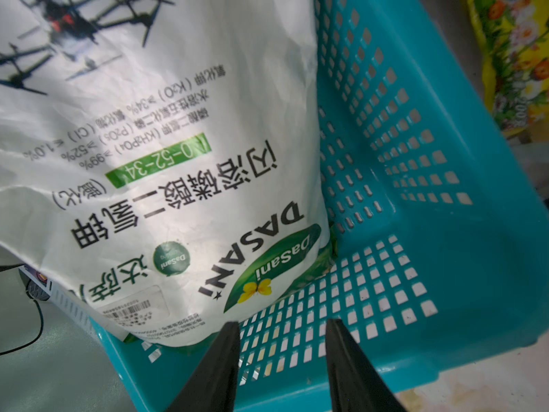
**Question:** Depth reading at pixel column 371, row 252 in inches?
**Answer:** Pixel column 371, row 252 is at a depth of 7.1 inches.

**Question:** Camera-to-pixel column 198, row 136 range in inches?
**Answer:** Pixel column 198, row 136 is at a depth of 4.1 inches.

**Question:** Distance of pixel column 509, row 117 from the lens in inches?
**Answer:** Pixel column 509, row 117 sits 4.8 inches from the camera.

